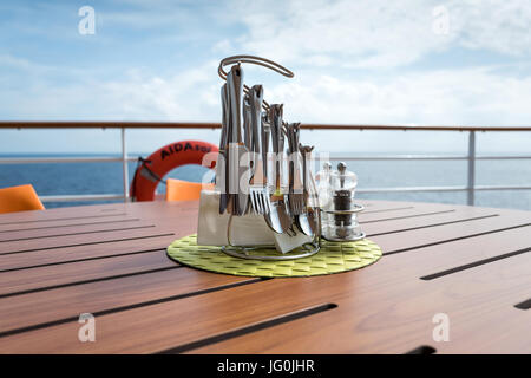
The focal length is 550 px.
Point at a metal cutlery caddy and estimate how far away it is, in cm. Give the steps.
Location: (264, 169)
Endpoints: (236, 56), (286, 259)
Apparent size = √((286 - 236)² + (259 - 56)²) = 209 px
Actual size ≈ 34.0 cm
Distance = focal length × actual size / apparent size = 550 × 34.0 / 209 = 89.5 cm
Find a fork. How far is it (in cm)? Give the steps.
Location: (259, 164)
Endpoints: (255, 85), (261, 214)
Apparent size = √((261 - 255)² + (214 - 85)²) = 129 px
Actual size ≈ 20.6 cm
Distance = focal length × actual size / apparent size = 550 × 20.6 / 129 = 87.8 cm
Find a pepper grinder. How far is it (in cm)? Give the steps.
Location: (342, 206)
Endpoints: (342, 162), (342, 240)
Apparent size = 240 - 162 = 78 px
Actual size ≈ 14.5 cm
Distance = focal length × actual size / apparent size = 550 × 14.5 / 78 = 102.2 cm
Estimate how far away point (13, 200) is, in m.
1.758
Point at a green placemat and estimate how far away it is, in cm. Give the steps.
Location: (276, 268)
Endpoints: (168, 254), (378, 259)
Apparent size = √((378 - 168)² + (259 - 254)²) = 210 px
Actual size ≈ 35.0 cm
Distance = focal length × actual size / apparent size = 550 × 35.0 / 210 = 91.7 cm
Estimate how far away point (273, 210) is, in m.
0.920
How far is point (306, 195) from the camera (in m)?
0.953
